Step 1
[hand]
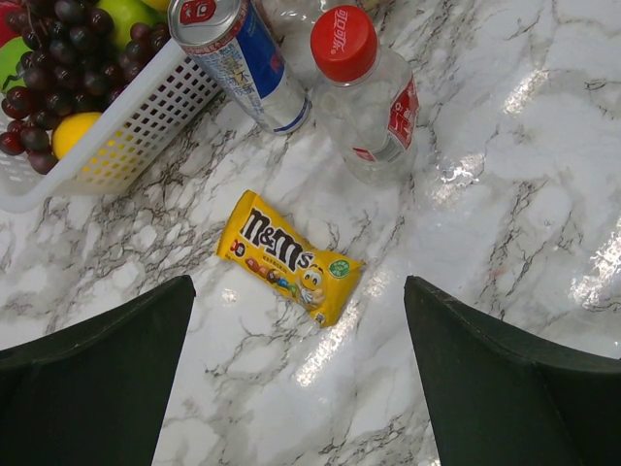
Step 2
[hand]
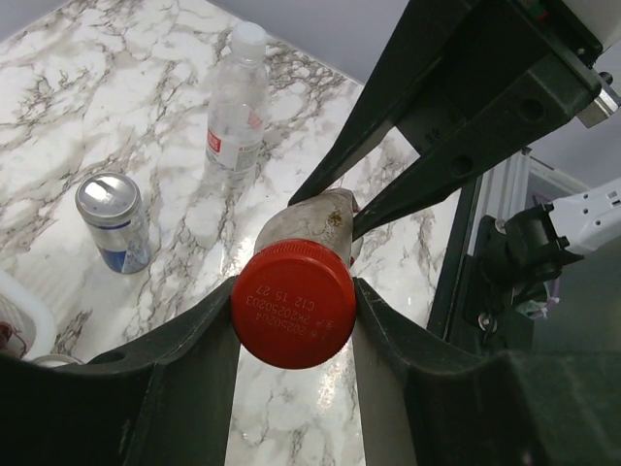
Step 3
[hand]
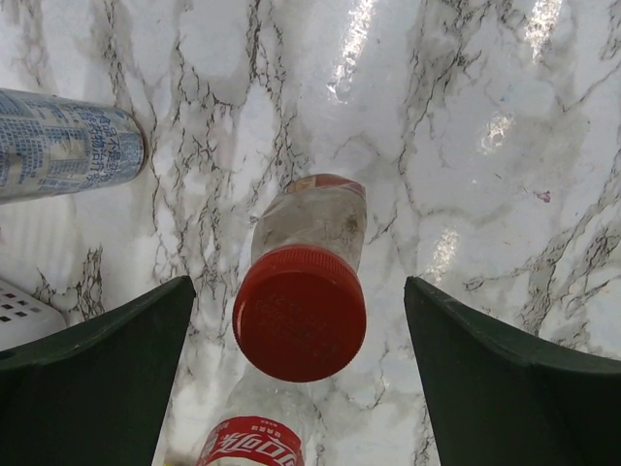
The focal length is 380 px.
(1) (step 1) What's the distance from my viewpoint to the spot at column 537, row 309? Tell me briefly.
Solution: That's 26.8cm.
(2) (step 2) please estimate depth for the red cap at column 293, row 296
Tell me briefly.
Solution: The depth is 11.9cm.
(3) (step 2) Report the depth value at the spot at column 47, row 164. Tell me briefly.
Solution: The camera is 46.9cm from the spot at column 47, row 164.
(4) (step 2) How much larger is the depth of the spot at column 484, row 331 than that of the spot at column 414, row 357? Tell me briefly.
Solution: The spot at column 484, row 331 is 46.7cm farther back.
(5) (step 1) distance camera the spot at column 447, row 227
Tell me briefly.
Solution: Close to 29.5cm.
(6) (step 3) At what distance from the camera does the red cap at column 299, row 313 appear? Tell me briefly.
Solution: It's about 10.7cm away.
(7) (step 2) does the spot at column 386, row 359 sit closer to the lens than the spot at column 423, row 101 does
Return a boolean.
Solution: True
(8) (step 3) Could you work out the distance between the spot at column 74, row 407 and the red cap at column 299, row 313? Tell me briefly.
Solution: About 5.6cm apart.
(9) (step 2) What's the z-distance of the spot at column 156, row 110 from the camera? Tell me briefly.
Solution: The depth is 55.1cm.
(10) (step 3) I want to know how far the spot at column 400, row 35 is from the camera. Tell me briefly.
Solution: Looks like 22.0cm.
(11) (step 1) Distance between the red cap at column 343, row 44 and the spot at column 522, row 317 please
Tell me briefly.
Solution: Roughly 22.3cm.
